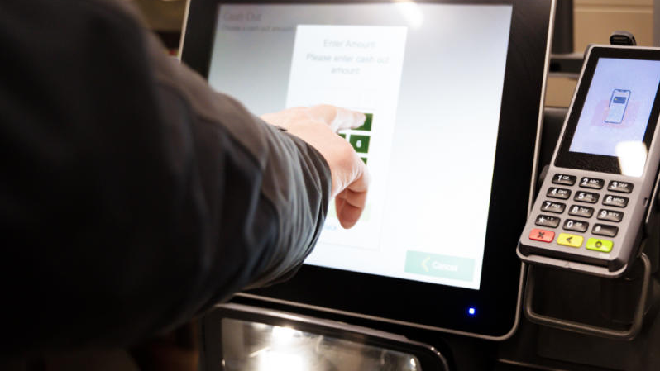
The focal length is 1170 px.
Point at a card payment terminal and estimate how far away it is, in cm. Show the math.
Location: (607, 161)
Edges: (566, 267), (648, 49)
Size in pixels = sqrt((648 - 566)**2 + (267 - 49)**2) = 233 px
True size ~ 18.1 cm
Distance = focal length * true size / size in pixels = 1170 * 18.1 / 233 = 90.9 cm
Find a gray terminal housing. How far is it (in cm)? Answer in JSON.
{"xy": [603, 195], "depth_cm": 89.4}
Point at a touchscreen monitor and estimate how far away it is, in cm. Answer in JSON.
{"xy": [413, 127], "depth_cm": 102.3}
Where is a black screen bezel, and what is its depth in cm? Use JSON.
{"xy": [509, 137], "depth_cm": 97.9}
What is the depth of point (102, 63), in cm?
63.0
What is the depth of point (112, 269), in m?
0.64
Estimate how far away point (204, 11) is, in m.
1.17
